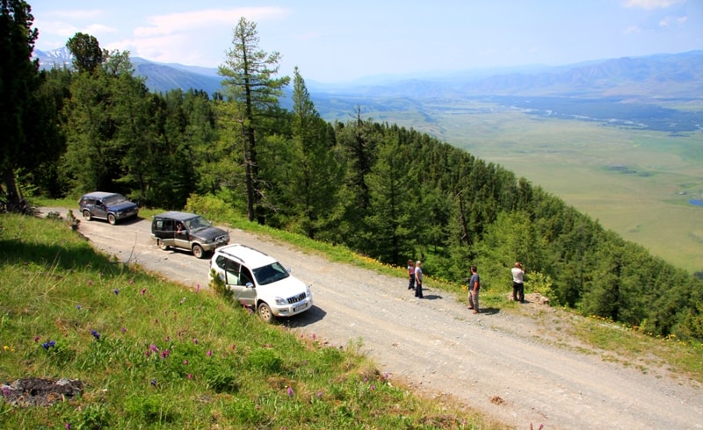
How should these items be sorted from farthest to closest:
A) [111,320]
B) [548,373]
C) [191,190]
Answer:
1. [191,190]
2. [548,373]
3. [111,320]

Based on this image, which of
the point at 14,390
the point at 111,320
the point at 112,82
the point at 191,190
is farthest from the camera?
the point at 191,190

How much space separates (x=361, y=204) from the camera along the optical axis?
4194 centimetres

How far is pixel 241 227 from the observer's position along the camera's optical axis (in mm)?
26688

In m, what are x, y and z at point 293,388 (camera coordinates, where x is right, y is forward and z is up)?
(-1.14, 7.92, -3.40)

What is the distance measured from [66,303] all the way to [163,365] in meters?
3.79

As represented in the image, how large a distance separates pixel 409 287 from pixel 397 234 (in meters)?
18.8

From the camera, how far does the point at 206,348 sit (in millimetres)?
8398

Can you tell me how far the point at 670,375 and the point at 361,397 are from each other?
389 inches

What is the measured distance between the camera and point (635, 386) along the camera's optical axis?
37.0ft

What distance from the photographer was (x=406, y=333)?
14312mm

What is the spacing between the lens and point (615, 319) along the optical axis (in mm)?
50969

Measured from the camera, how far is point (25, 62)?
12.6 metres

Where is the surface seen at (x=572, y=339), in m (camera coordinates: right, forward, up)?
(7.65, 14.00, -4.31)

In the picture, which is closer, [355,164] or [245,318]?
[245,318]

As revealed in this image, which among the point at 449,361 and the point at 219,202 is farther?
the point at 219,202

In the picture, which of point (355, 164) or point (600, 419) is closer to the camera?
point (600, 419)

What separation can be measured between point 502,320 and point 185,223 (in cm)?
1612

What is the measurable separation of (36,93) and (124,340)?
42.3 ft

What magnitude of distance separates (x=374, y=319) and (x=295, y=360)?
6.09 metres

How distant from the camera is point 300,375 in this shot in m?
8.67

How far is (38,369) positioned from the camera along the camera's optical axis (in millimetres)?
6293

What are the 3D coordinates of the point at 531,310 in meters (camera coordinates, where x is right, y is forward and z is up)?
(7.15, 16.08, -3.79)
